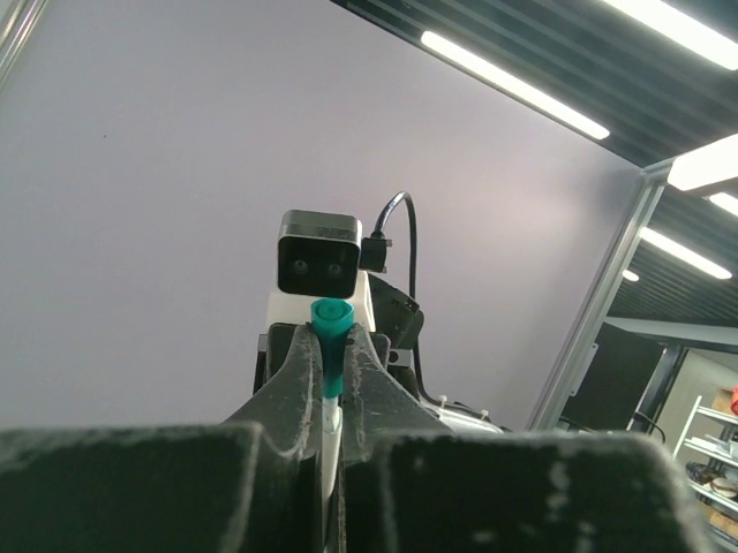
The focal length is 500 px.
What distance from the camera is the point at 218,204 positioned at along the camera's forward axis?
0.782 metres

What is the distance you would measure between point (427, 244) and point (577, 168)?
293mm

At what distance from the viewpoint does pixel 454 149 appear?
835 millimetres

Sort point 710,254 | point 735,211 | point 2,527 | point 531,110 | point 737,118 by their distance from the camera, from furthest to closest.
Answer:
point 710,254, point 735,211, point 737,118, point 531,110, point 2,527

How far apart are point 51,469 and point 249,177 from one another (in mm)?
796

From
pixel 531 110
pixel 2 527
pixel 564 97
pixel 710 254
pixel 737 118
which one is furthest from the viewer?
pixel 710 254

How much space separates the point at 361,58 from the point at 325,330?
0.778 meters

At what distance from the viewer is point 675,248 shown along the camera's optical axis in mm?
3665

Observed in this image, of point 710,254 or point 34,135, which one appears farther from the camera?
point 710,254

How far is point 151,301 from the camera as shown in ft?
2.517

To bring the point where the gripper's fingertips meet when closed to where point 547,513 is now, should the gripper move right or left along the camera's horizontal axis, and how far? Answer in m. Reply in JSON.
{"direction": "right", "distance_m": 0.021}

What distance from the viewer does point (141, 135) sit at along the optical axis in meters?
0.766

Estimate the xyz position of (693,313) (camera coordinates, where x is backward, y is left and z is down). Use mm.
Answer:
(-4588, -2910, 337)

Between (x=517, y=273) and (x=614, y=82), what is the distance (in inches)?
80.86

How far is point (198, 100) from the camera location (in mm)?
778

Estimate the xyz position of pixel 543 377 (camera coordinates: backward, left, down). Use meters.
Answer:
(-0.855, -0.295, 0.171)

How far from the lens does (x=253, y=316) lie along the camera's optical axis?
0.790m

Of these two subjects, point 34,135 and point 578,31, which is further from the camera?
point 578,31

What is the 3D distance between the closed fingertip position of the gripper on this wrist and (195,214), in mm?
693

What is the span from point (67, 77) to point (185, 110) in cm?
18.9

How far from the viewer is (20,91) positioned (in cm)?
74.0

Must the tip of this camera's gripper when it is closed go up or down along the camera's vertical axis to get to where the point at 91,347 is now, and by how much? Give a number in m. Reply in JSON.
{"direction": "down", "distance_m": 0.093}

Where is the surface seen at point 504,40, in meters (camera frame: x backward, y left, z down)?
(-2.493, -0.669, -1.172)

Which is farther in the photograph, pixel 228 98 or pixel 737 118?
pixel 737 118

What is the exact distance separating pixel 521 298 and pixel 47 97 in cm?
83.2

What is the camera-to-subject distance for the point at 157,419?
2.511 ft

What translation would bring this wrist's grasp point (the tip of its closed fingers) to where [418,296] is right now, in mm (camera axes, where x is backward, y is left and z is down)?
(-675, -89, 15)
